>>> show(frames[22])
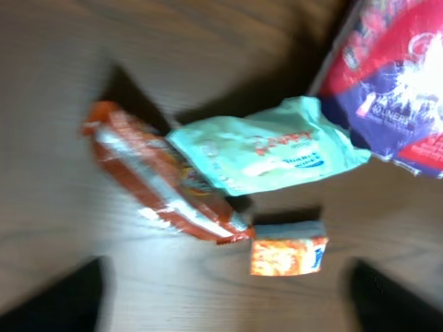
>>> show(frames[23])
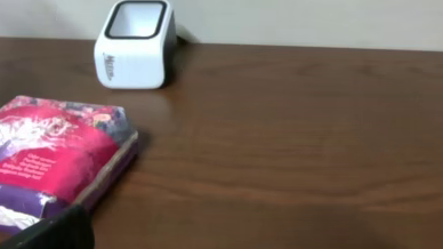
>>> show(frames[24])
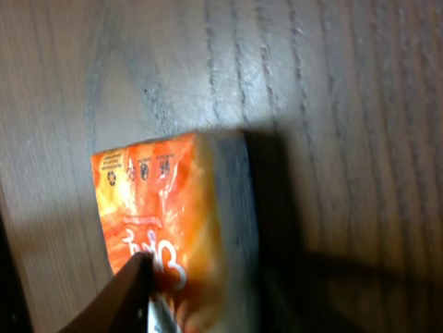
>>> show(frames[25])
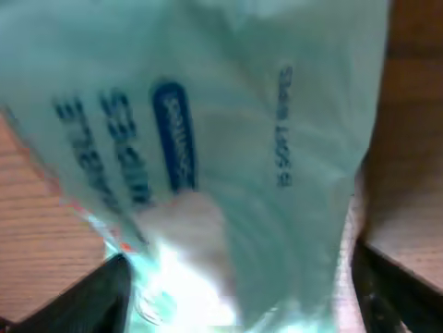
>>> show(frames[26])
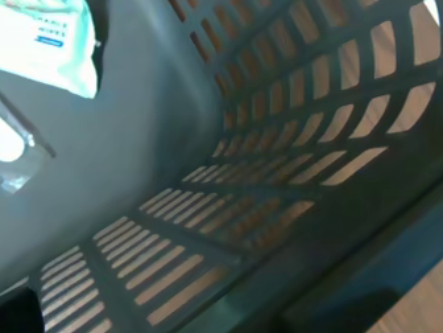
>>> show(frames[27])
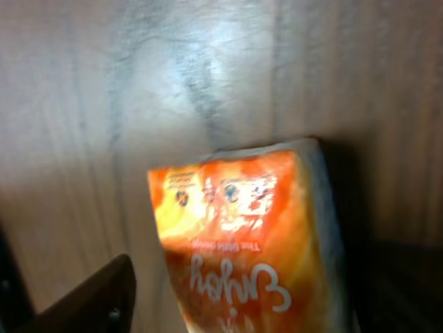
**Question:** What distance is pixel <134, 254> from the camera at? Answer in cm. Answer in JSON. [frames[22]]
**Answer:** {"result_cm": 30.0}

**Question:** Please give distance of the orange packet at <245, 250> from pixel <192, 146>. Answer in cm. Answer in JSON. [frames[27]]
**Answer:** {"result_cm": 5.2}

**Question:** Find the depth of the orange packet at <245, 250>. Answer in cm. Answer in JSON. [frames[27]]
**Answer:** {"result_cm": 7.2}

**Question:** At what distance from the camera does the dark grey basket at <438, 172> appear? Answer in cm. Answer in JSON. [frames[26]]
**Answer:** {"result_cm": 11.3}

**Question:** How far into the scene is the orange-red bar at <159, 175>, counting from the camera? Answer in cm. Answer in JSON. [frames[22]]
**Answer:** {"result_cm": 22.7}

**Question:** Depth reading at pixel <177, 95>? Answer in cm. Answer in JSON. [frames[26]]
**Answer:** {"result_cm": 34.7}

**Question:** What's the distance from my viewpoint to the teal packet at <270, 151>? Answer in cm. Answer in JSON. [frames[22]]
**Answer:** {"result_cm": 20.4}

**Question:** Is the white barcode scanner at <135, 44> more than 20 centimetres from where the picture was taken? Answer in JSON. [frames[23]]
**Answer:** {"result": true}

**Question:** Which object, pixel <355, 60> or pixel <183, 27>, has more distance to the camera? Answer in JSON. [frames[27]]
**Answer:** {"result": "pixel <183, 27>"}

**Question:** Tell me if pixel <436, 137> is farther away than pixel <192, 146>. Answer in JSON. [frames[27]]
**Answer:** {"result": false}

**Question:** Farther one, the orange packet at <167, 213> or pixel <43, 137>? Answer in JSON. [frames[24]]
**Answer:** {"result": "pixel <43, 137>"}

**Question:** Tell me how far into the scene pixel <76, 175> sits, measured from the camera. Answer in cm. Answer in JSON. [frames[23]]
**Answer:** {"result_cm": 30.0}

